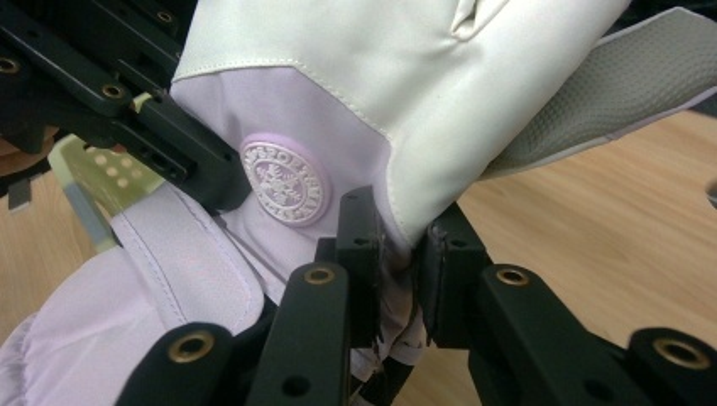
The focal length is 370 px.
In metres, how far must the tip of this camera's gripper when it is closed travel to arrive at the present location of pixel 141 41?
0.109

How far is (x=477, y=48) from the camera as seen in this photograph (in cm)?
7.1

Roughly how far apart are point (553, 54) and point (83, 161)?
1.221ft

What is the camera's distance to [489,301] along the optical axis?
0.067m

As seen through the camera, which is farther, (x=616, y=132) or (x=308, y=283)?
(x=616, y=132)

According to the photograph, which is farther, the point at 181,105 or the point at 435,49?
the point at 181,105

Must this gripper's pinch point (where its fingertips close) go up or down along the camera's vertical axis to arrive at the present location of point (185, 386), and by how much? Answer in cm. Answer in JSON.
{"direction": "down", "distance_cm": 1.8}

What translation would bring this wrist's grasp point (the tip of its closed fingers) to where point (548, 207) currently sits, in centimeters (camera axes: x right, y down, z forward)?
(14.7, -0.3, 18.6)

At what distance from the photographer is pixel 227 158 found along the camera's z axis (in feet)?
0.328

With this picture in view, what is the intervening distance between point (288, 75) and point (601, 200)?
302 millimetres

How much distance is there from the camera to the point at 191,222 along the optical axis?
112mm

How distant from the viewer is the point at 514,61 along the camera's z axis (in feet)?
0.224

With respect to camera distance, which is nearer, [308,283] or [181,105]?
[308,283]

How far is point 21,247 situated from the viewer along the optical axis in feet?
1.106

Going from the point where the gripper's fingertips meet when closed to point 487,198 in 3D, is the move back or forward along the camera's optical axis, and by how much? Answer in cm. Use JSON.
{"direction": "forward", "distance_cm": 20.0}

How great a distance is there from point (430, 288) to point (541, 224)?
0.244 metres

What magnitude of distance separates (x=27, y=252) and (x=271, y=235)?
0.358 metres

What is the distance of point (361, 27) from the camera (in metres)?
0.077

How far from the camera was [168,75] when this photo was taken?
0.137m

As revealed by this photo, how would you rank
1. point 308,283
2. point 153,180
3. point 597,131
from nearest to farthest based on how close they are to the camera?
1. point 308,283
2. point 597,131
3. point 153,180

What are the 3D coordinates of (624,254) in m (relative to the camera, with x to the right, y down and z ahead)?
(0.194, 0.038, 0.265)

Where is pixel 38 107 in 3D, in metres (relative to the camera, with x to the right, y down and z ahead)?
(-0.085, -0.025, 0.097)

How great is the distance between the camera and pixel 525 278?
7.0 centimetres

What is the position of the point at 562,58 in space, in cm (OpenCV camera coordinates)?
(3.7, -2.6, 6.7)

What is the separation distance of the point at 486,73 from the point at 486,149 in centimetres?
1.6

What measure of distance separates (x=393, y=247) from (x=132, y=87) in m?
0.116

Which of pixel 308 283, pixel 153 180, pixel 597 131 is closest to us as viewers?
pixel 308 283
